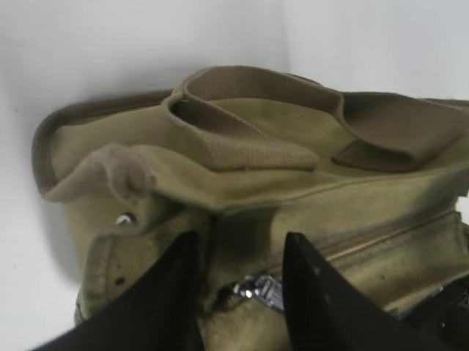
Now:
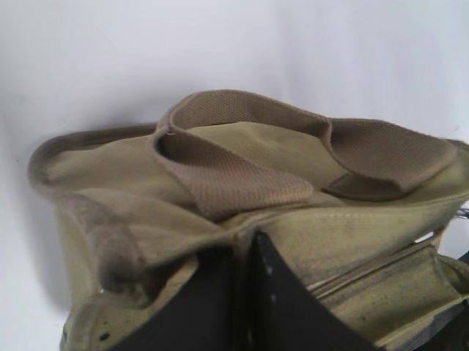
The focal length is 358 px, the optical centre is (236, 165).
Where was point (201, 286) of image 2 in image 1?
on the gripper
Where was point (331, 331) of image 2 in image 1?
on the gripper
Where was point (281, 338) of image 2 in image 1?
on the gripper
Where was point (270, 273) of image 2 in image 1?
on the gripper
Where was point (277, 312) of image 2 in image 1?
on the gripper
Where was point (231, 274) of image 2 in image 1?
on the gripper
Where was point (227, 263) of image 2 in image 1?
on the gripper
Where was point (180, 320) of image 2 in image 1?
on the gripper
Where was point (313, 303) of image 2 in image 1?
on the gripper
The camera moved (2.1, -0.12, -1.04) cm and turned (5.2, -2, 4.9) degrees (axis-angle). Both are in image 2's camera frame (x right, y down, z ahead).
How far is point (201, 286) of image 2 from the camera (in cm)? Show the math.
In image 1: it moves with the camera, so can't triangulate
Estimated depth ≈ 8.4 cm
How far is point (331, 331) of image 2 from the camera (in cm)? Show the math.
In image 1: it moves with the camera, so can't triangulate
Estimated depth ≈ 6.7 cm
